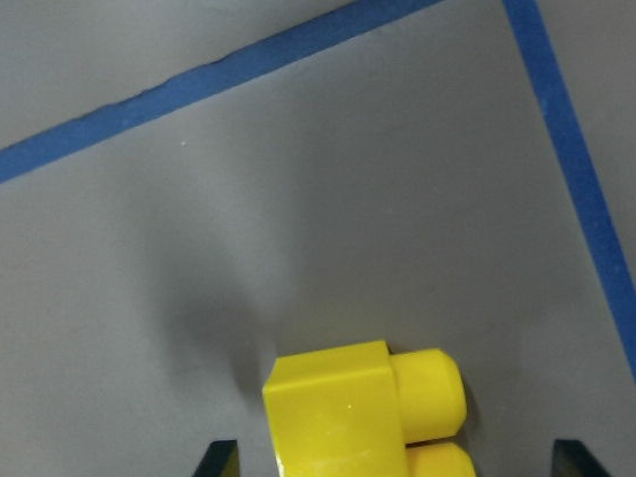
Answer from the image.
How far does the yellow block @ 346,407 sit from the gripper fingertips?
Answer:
0.024 m
